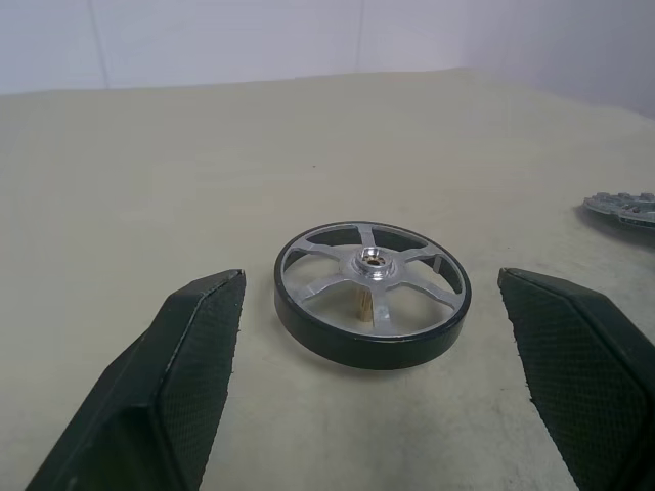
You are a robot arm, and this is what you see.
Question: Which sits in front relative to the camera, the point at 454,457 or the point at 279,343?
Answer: point at 454,457

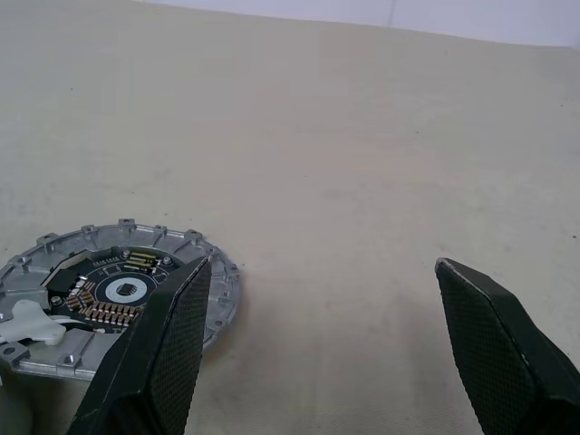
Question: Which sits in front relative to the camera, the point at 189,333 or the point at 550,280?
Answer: point at 189,333

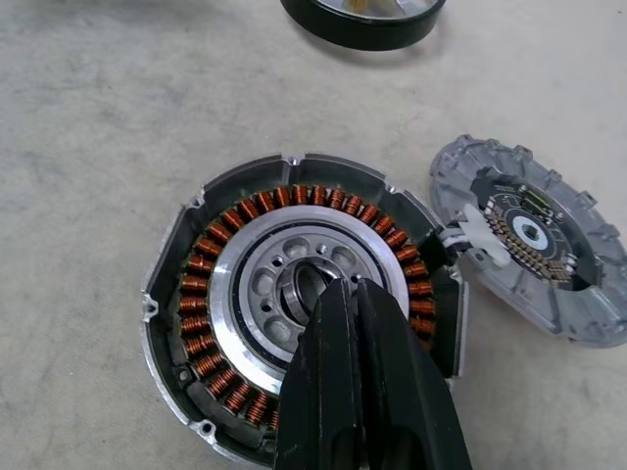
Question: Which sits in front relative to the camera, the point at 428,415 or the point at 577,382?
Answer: point at 428,415

